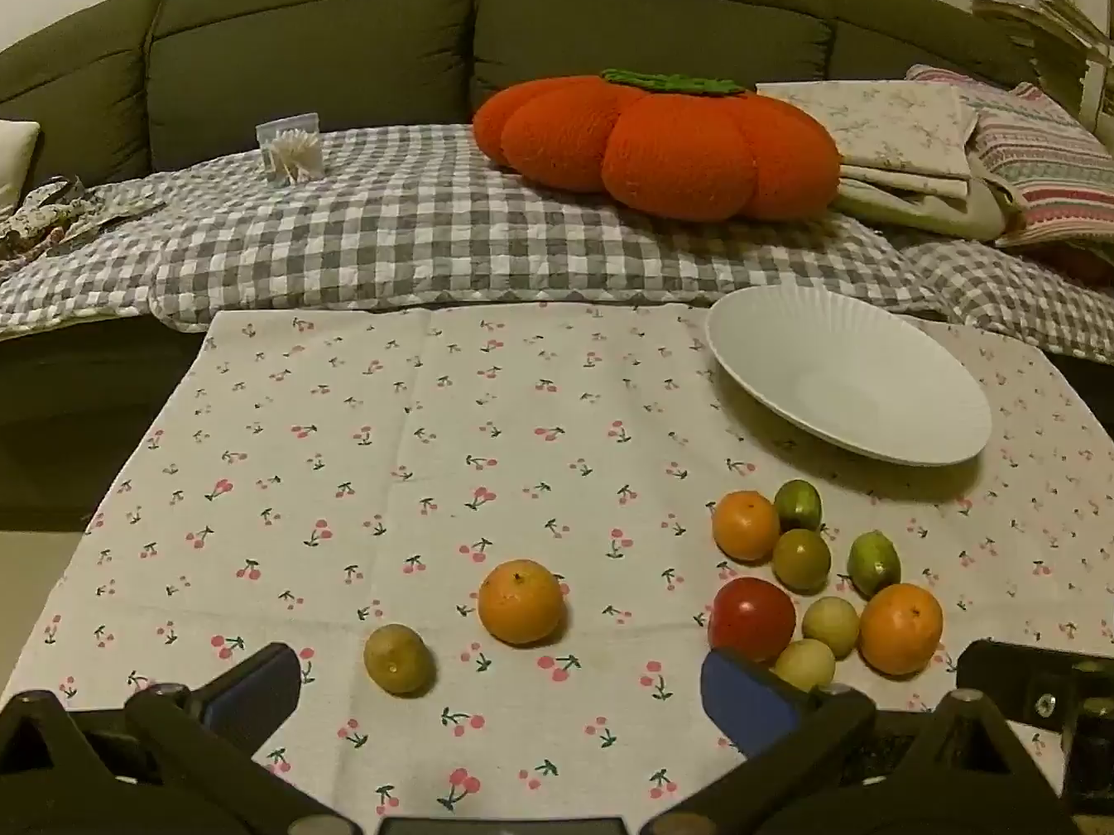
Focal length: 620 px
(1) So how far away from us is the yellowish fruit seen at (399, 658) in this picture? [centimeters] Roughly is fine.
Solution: around 24 centimeters
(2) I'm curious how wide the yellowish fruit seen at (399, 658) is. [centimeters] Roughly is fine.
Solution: around 3 centimeters
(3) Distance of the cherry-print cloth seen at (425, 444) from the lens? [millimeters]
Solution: around 358 millimeters
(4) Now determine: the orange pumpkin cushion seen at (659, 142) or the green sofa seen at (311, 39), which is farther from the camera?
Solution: the green sofa
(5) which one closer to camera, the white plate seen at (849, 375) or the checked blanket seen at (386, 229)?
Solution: the white plate
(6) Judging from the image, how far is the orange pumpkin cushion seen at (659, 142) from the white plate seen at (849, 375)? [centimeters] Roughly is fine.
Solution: around 23 centimeters
